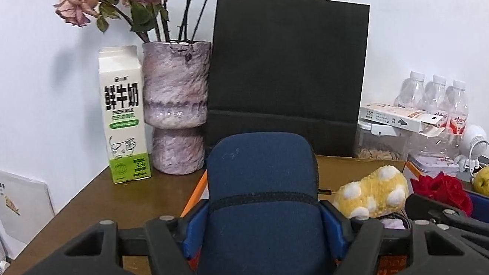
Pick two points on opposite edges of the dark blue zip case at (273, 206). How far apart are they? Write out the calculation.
Real size ≈ 5.5 cm
Endpoints: (209, 208), (320, 206)
Size in pixels = √((320 - 209)² + (208 - 206)²) = 111 px
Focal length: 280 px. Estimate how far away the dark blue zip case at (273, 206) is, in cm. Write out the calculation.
Distance = focal length · real size / size in pixels = 280 · 5.5 / 111 = 13.9 cm
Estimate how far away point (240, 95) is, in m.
0.45
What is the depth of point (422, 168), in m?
0.46
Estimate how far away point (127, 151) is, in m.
0.43
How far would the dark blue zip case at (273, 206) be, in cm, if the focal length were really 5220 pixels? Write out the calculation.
Distance = focal length · real size / size in pixels = 5220 · 5.5 / 111 = 258.6 cm
